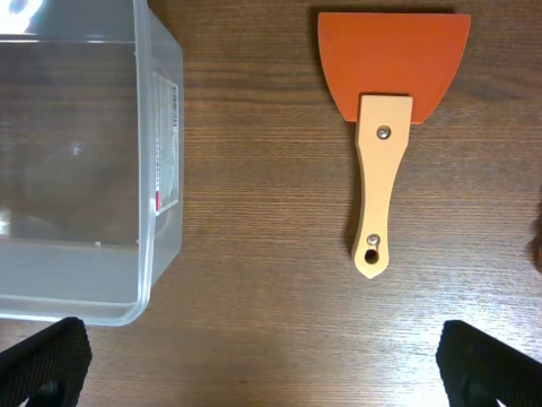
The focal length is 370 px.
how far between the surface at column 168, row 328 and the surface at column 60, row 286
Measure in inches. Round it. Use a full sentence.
A string stretched from the surface at column 168, row 328 to the surface at column 60, row 286 would measure 4 inches.
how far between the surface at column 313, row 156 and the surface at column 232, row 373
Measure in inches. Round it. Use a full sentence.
A string stretched from the surface at column 313, row 156 to the surface at column 232, row 373 would measure 8 inches.
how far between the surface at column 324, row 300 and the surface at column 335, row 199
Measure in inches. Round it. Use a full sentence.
A string stretched from the surface at column 324, row 300 to the surface at column 335, row 199 would measure 3 inches.
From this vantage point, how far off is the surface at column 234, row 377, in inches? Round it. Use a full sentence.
Relative to the camera, the surface at column 234, row 377 sits at a depth of 12 inches.
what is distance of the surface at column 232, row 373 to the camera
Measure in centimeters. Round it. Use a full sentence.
The camera is separated from the surface at column 232, row 373 by 31 centimeters.
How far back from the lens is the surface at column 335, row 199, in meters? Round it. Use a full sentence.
From where the picture was taken, the surface at column 335, row 199 is about 0.28 meters away.
